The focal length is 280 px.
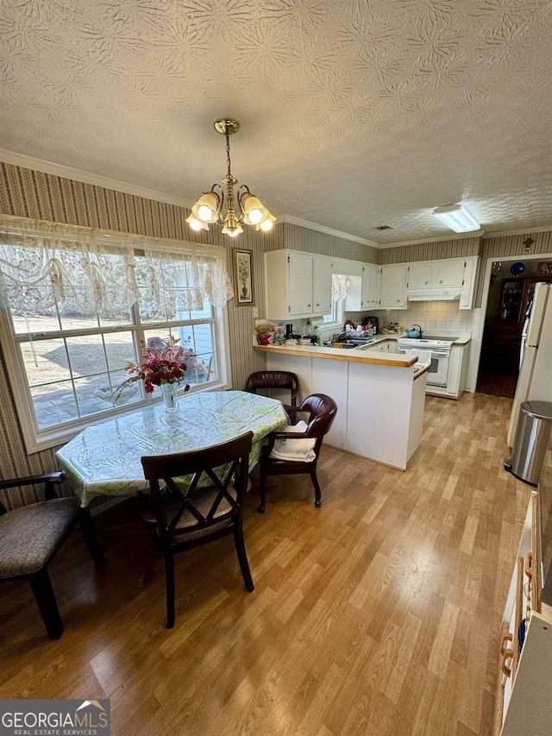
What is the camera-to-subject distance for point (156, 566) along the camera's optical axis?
1.75 metres

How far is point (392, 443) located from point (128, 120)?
294cm

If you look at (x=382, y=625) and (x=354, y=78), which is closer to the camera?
(x=354, y=78)

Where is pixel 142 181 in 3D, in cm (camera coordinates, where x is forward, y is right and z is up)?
(214, -101, 142)

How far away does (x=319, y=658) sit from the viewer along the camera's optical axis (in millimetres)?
1265

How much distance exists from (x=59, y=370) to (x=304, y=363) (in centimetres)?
218

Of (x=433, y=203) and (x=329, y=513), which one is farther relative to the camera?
(x=433, y=203)

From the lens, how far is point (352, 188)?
7.80ft

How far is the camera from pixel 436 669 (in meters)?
1.22

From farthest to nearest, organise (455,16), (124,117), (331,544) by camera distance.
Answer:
(331,544) > (124,117) > (455,16)

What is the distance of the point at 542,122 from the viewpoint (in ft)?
4.84

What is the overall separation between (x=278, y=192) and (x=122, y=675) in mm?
3185

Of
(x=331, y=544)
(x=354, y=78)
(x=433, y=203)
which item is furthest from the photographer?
(x=433, y=203)

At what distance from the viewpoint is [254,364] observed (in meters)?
3.43

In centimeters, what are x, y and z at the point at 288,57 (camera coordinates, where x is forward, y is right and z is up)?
(106, 5, 116)

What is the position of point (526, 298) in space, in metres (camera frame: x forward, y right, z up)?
(5.66, 5.04, 1.39)

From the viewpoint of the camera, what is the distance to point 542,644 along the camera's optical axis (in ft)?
2.25

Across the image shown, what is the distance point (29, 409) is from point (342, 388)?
8.29 feet

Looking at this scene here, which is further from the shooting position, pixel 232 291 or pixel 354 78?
pixel 232 291

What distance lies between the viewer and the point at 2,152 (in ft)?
5.37

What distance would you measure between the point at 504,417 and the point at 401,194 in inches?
124

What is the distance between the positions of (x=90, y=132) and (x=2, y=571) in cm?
218

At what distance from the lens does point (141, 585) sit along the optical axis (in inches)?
63.7
